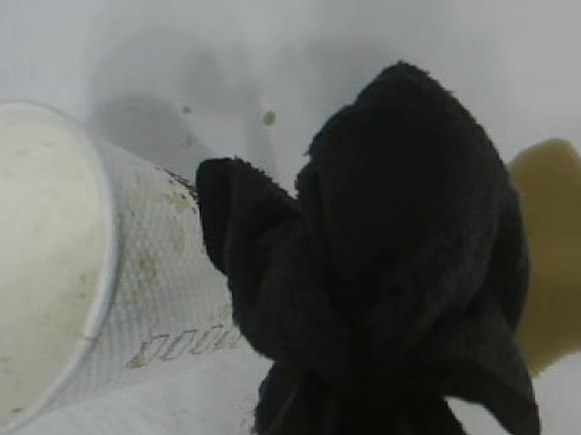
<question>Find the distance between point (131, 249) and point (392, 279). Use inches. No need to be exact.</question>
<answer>3</answer>
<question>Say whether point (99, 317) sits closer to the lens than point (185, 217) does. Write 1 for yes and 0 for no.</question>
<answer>1</answer>
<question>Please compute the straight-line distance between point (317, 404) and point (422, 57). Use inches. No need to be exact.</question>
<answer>7</answer>
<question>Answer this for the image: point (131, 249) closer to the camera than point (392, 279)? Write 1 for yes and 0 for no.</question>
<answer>0</answer>
